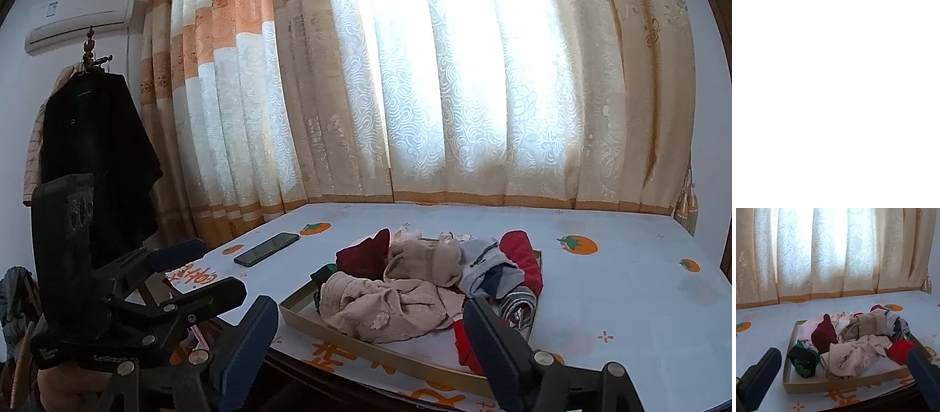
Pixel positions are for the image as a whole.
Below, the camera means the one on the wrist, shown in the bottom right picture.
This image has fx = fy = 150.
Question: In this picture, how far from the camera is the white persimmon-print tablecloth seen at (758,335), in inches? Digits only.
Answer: 17.0

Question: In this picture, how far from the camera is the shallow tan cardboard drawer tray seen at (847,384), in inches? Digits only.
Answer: 9.5

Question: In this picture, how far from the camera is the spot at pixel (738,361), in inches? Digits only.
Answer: 12.2

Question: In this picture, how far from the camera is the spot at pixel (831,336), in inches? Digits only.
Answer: 11.1

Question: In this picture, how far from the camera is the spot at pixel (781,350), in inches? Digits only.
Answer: 14.2

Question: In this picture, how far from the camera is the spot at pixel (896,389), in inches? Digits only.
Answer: 9.2

